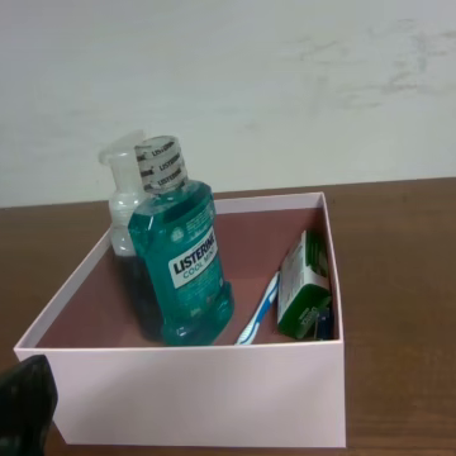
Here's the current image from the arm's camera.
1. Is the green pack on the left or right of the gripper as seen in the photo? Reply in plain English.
Right for the green pack.
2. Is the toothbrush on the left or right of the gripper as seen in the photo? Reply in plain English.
Right for the toothbrush.
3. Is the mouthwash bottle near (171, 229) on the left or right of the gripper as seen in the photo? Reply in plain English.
Left for the mouthwash bottle near (171, 229).
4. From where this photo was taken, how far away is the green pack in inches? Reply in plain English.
About 12.6 inches.
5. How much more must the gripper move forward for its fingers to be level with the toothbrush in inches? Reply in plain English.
Approx. 9.9 inches.
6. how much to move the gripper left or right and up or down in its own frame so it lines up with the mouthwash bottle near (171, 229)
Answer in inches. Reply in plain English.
It's 2.2 inches left and 2.0 inches down in the gripper's frame.
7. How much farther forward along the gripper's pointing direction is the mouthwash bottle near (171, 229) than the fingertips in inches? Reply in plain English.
Looks like 7.5 inches.
